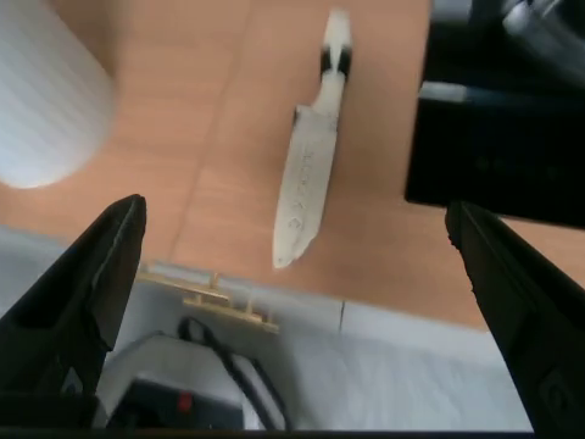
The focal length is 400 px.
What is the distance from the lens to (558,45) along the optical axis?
0.39m

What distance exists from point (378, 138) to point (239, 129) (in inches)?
5.46

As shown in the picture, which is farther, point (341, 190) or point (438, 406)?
point (438, 406)

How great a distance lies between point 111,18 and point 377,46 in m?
0.32

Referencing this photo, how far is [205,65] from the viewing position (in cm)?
43.6

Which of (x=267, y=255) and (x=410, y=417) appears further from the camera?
(x=410, y=417)

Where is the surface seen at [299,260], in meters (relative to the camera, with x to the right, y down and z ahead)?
(0.005, 0.036, 0.358)

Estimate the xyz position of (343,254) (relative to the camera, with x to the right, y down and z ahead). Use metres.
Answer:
(0.044, 0.031, 0.356)

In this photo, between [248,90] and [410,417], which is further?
[410,417]

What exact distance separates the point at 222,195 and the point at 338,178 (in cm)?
11.2

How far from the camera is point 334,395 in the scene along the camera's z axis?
1078mm

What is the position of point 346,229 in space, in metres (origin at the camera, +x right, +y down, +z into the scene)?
(0.048, 0.009, 0.362)

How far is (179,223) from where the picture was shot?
1.246 ft

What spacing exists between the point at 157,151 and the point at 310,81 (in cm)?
17.5

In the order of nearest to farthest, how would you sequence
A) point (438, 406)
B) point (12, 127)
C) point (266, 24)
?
point (12, 127) → point (266, 24) → point (438, 406)

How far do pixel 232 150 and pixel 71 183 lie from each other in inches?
6.87

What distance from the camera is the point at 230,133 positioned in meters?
0.41

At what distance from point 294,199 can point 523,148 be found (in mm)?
211

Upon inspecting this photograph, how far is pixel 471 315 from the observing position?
1.097 feet

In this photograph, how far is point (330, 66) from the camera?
0.39 meters

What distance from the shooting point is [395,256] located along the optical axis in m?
0.35

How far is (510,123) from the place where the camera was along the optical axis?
0.37m

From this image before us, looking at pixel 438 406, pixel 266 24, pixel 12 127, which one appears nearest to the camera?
pixel 12 127
